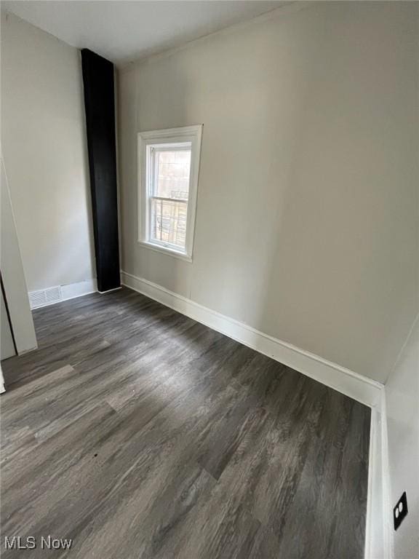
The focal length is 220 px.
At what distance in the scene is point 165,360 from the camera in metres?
2.03

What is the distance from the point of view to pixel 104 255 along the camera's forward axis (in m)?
3.08

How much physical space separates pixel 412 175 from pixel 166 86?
2.37m

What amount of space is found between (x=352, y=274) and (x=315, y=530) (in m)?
1.49

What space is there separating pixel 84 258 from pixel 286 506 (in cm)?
313

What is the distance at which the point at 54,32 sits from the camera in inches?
84.3

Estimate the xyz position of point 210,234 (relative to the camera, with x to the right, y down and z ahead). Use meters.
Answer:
(0.01, -0.48, 2.37)

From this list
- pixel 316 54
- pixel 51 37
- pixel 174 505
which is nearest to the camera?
pixel 174 505

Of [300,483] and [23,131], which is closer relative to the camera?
[300,483]

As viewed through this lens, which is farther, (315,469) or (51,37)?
(51,37)

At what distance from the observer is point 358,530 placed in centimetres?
108

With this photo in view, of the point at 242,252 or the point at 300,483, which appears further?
the point at 242,252

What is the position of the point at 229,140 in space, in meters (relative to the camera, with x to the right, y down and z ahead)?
(0.18, -1.25, 2.04)

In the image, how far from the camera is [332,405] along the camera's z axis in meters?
1.73

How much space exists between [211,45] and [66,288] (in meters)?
2.99

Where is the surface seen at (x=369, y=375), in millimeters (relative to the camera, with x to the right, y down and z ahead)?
(1246, 749, 1747)

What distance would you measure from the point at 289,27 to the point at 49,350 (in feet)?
10.4

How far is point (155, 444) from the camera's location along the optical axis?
136cm

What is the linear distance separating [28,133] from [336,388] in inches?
147

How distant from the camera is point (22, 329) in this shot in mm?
1883

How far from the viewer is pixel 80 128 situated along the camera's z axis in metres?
2.59

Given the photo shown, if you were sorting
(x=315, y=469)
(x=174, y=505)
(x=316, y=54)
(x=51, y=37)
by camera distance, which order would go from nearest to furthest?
(x=174, y=505), (x=315, y=469), (x=316, y=54), (x=51, y=37)

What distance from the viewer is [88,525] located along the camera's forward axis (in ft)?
3.29
